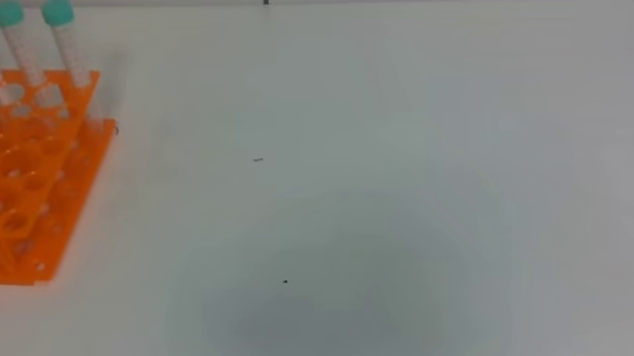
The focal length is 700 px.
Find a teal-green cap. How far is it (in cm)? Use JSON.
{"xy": [57, 9], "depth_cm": 47.0}
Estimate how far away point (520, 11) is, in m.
0.693
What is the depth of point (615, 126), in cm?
56.9
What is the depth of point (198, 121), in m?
0.602
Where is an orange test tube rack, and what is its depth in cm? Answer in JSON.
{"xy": [0, 177], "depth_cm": 48.5}
